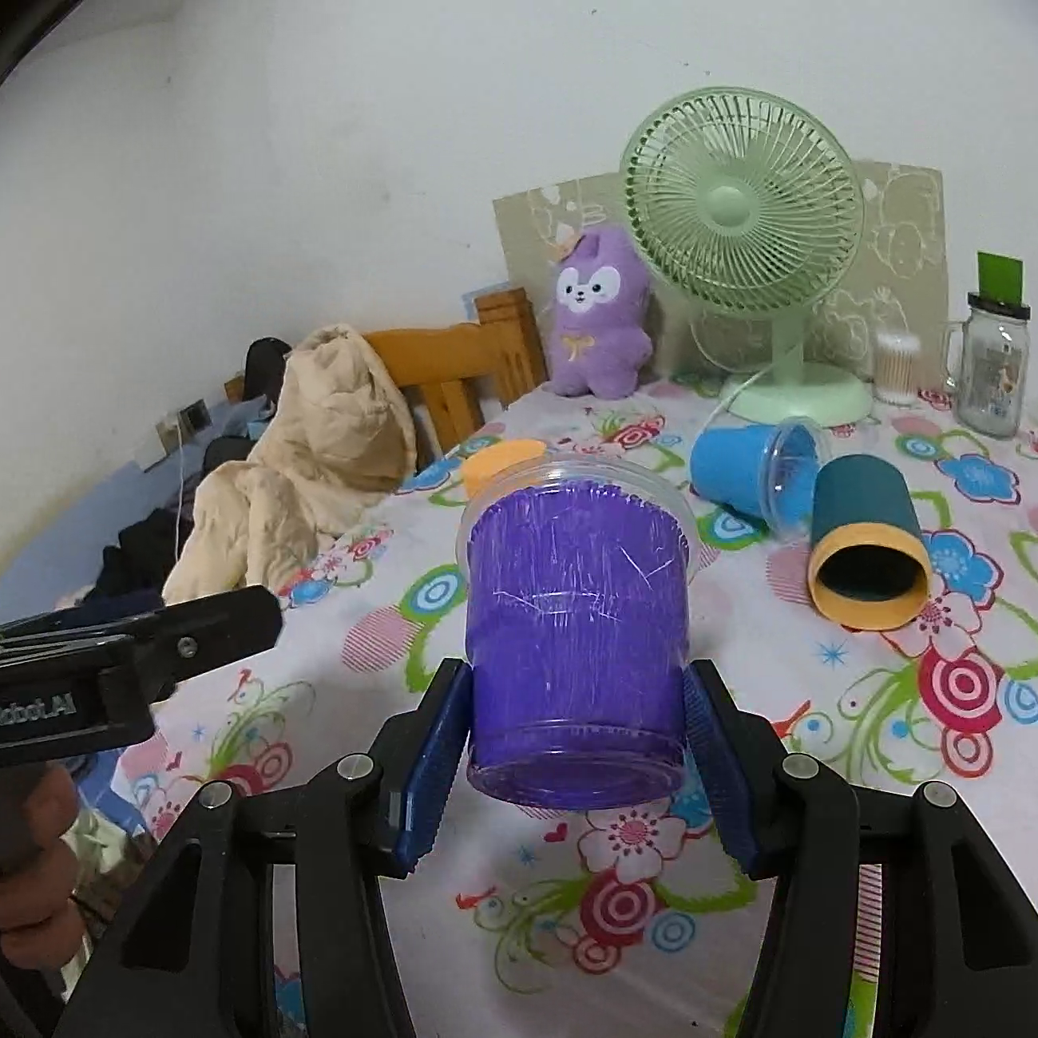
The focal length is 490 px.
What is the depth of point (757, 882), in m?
0.139
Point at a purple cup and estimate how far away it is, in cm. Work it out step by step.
Pixel: (578, 564)
Edges: (466, 634), (687, 634)
Size in the image = 687 - 466 = 221 px
Physical size ≈ 5.4 cm
Depth = focal length · physical size / size in the image = 490 · 5.4 / 221 = 12.0 cm
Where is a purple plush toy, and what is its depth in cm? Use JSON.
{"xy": [600, 344], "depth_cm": 54.4}
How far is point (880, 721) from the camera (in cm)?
17.9
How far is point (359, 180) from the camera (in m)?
0.609
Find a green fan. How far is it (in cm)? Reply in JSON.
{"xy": [742, 196], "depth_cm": 29.4}
